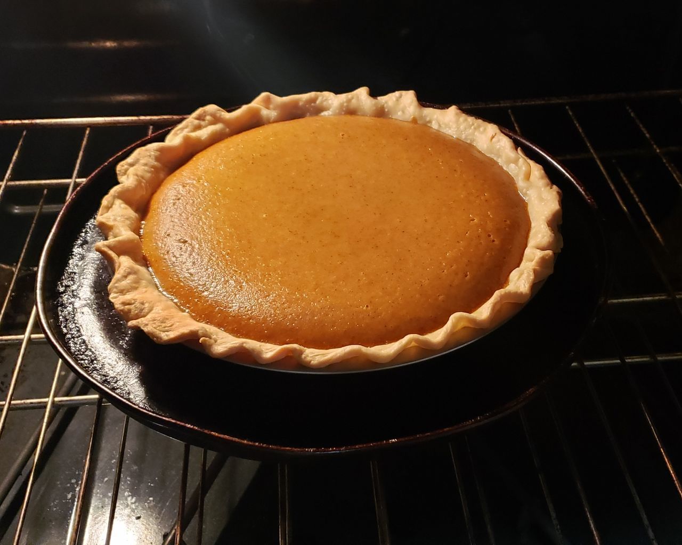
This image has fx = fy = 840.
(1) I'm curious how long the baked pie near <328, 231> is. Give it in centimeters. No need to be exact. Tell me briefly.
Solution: Estimated 26cm.
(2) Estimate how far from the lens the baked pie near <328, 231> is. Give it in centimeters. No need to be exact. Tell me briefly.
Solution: Somewhere near 46cm.
